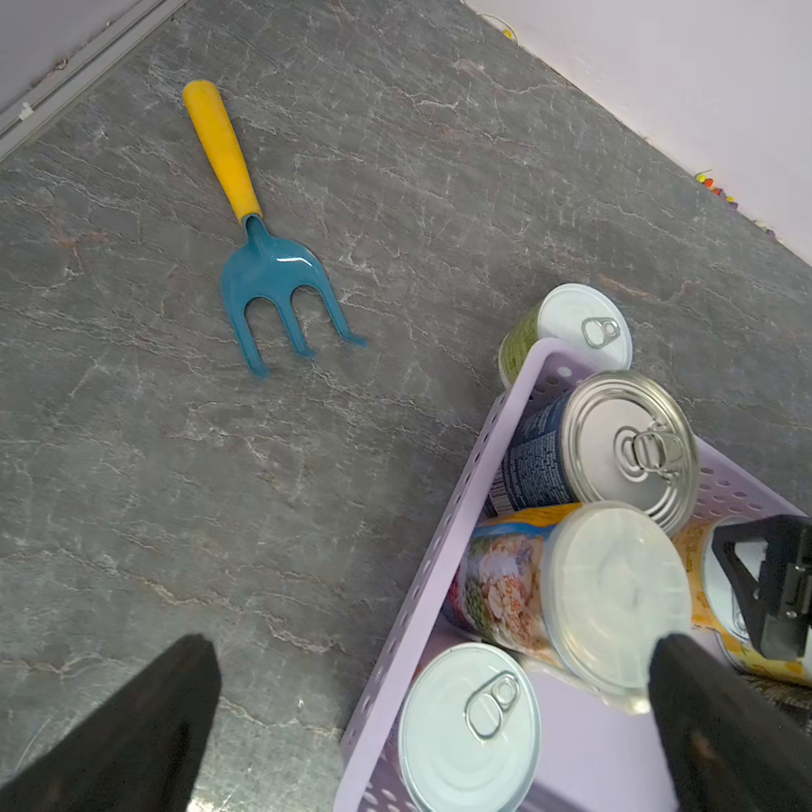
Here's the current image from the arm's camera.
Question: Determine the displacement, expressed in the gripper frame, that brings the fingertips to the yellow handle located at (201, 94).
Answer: Left 15.8cm, then up 12.3cm, then forward 31.5cm.

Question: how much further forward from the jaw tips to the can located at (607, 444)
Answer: 13.5cm.

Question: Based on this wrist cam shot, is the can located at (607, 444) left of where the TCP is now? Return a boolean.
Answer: False

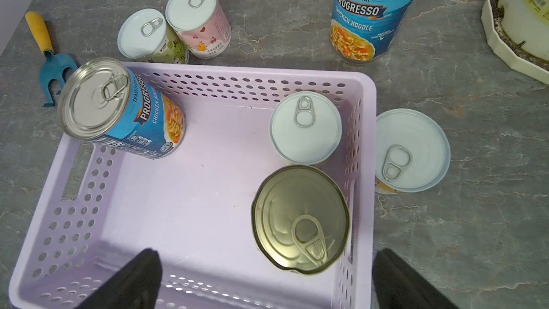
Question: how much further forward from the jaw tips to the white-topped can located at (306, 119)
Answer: 15.6cm.

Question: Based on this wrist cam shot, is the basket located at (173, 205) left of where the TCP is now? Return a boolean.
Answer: True

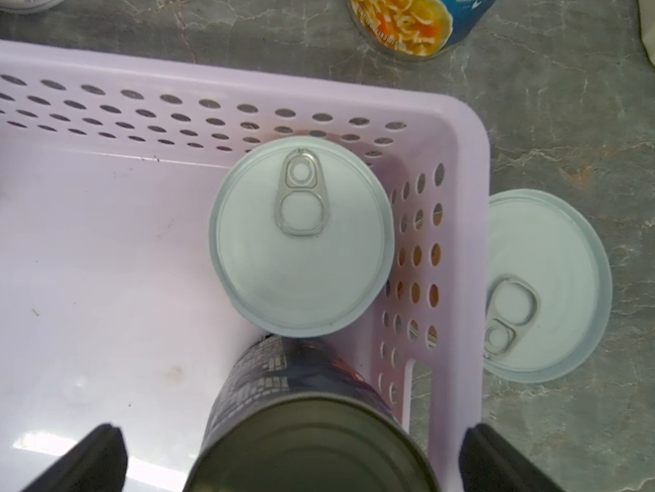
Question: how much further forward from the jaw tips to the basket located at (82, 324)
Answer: 9.1cm.

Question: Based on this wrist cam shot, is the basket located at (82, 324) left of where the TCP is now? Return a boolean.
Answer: True

